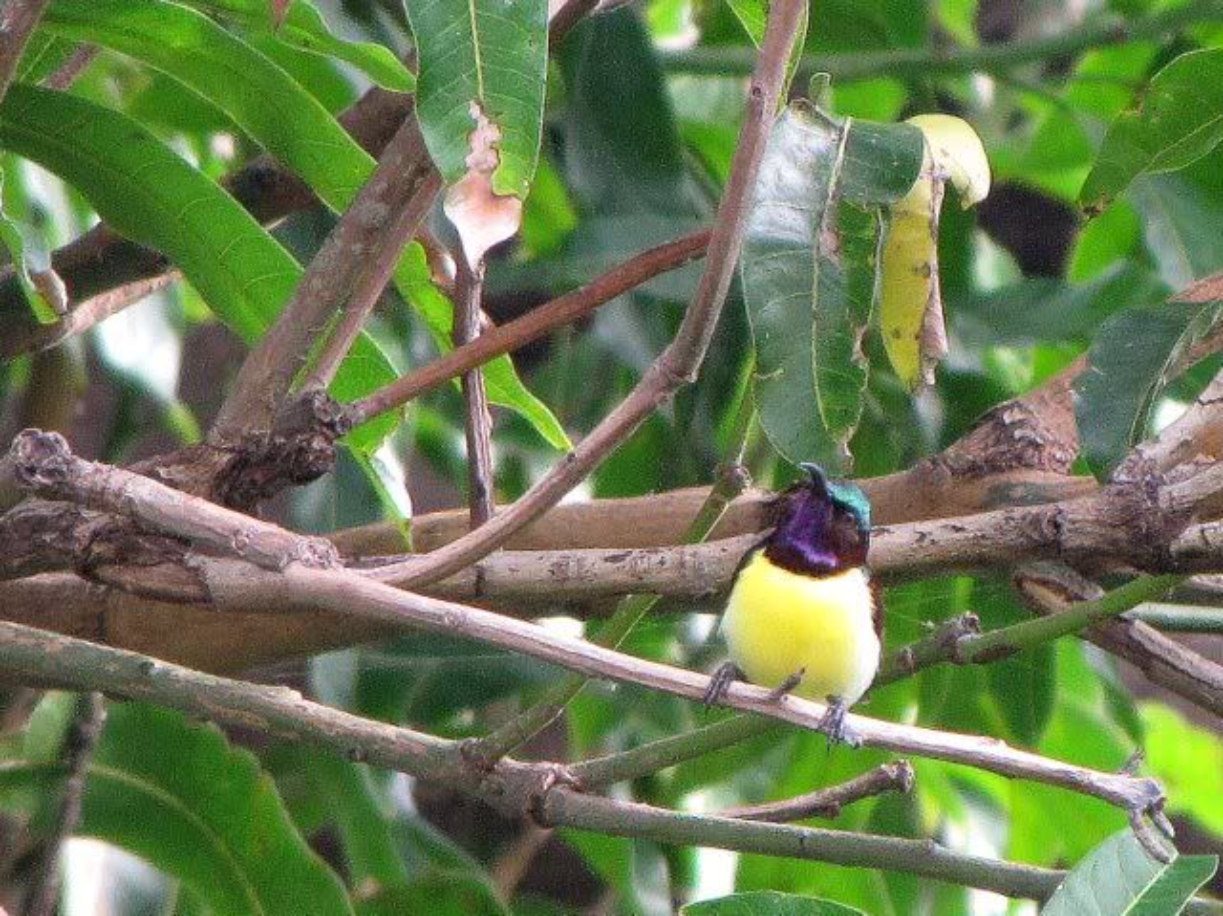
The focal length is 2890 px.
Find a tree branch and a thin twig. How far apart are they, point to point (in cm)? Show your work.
Tree branch: pixel (335, 282), depth ≈ 73.9 cm
Thin twig: pixel (625, 607), depth ≈ 72.0 cm
Gap in the image plane ≈ 11.1 cm
Depth gap = 73.9 - 72.0 = 1.9 cm
Straight-line distance = √(gap in the image plane² + depth gap²) = √(11.1² + 1.9²) = 11.3 cm
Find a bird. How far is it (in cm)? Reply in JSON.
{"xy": [807, 603], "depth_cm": 77.2}
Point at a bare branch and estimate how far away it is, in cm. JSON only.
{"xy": [532, 324], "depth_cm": 69.5}
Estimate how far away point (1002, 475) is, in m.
0.803
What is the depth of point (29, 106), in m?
0.805
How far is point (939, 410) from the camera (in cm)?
102.8
